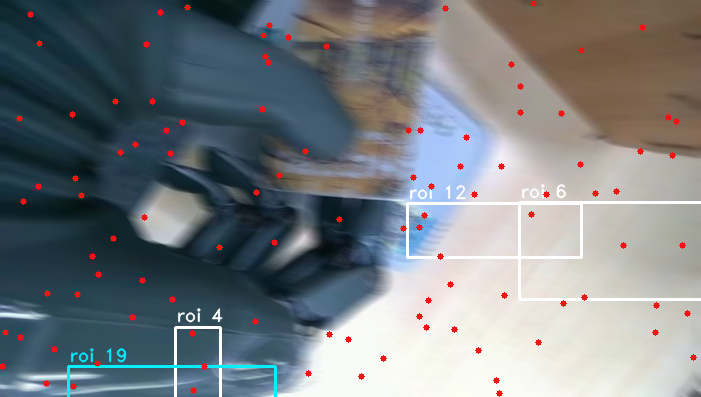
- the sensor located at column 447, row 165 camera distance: 210 millimetres
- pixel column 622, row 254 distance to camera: 260 millimetres
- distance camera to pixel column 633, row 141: 208 millimetres
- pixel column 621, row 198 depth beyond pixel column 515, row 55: 42 millimetres
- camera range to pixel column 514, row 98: 210 millimetres
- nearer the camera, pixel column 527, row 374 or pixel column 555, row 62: pixel column 555, row 62
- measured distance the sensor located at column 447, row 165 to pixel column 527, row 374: 184 millimetres
